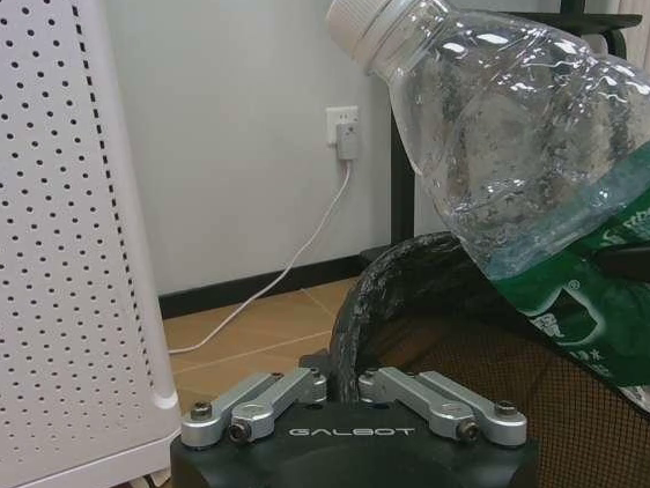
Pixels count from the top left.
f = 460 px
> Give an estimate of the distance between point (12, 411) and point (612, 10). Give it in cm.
150 centimeters
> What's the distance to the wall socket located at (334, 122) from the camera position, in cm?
109 centimeters
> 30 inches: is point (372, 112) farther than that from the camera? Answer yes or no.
yes
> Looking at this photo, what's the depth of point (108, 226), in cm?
44 centimeters
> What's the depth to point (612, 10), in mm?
1194 millimeters
